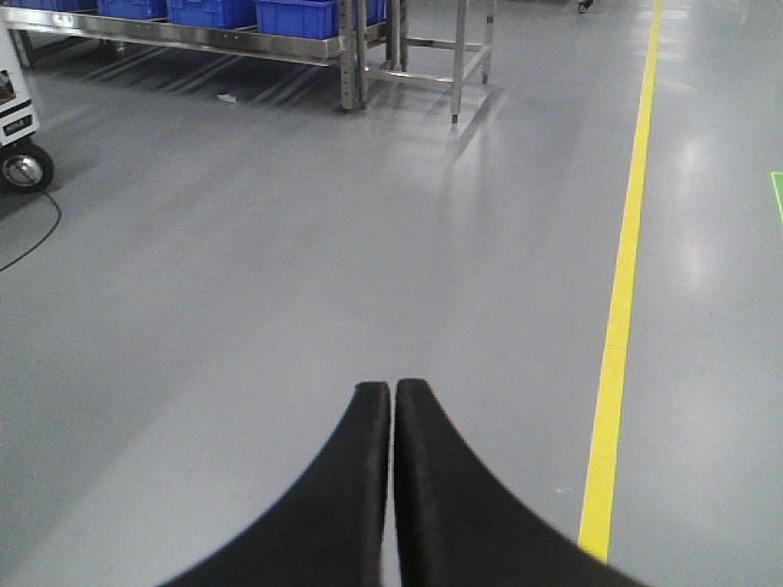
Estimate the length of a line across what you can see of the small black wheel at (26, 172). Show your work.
Real size ≈ 18.3 cm
Edges: (26, 142), (26, 192)
Size in pixels = 192 − 142 = 50 px
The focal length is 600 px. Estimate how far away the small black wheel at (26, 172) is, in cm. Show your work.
Distance from the camera = focal length × real size / size in pixels = 600 × 18.3 / 50 = 219.6 cm
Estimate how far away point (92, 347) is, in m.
1.58
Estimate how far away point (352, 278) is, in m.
1.83
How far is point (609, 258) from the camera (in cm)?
192.6
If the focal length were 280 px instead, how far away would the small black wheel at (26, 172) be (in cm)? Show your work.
Distance from the camera = focal length × real size / size in pixels = 280 × 18.3 / 50 = 102.5 cm
